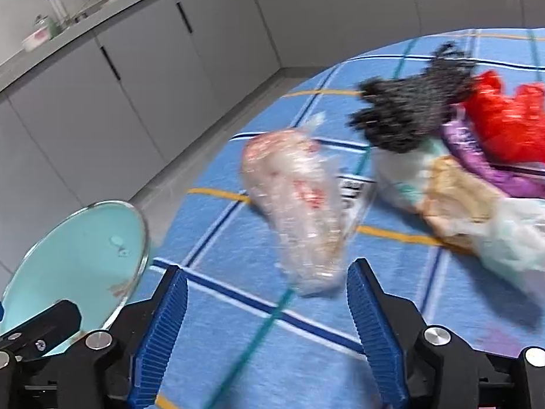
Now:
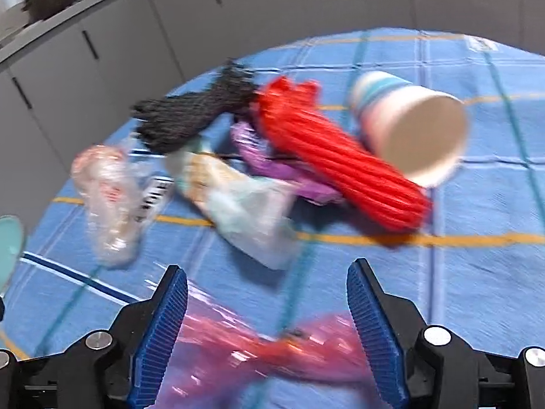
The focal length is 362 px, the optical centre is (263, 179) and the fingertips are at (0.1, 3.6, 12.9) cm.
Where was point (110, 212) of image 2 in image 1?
[311, 221]
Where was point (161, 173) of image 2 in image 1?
[348, 170]
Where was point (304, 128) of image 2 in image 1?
out of view
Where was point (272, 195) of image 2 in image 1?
out of view
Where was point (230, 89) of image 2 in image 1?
[454, 79]
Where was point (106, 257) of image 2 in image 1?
[303, 281]
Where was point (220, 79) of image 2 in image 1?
[433, 65]
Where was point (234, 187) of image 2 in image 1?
[516, 208]
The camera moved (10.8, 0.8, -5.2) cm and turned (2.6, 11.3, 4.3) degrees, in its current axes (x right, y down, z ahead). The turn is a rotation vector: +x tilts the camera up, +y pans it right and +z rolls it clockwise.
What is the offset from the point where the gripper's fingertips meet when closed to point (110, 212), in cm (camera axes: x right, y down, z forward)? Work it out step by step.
In image 1: (311, 221)
Lens distortion: too large to triangulate
Estimated depth ≈ 26.1 cm
Right of the camera ≈ -11.8 cm
Down from the camera ≈ 2.5 cm
Offset = (right, down, depth) - fingertips = (-11.8, 2.5, 26.1) - (0.1, 3.6, 12.9) = (-11.9, -1.1, 13.2) cm
Between the fingers? no
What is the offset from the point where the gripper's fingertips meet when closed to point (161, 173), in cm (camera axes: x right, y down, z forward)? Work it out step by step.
In image 1: (348, 170)
Lens distortion: small
With the camera's turn undone = (348, 170) rotated by (-2.6, -11.3, -4.3) degrees = (275, 183)
Disparity in x = 275 - 161 = 114 px
Pixels from centre = 275 - 263 = 12 px
Depth = (focal length × move right - pixels from centre × move ahead) / disparity = (362 × 10.8 - 12 × (-5.2)) / 114 = (3909.6 - (-62.4)) / 114 = 3972 / 114 = 34.8 cm
Right of the camera ≈ -10.0 cm
Down from the camera ≈ -0.6 cm
Offset = (right, down, depth) - fingertips = (-10.0, -0.6, 34.8) - (0.1, 3.6, 12.9) = (-10.1, -4.2, 21.9) cm
Between the fingers? no
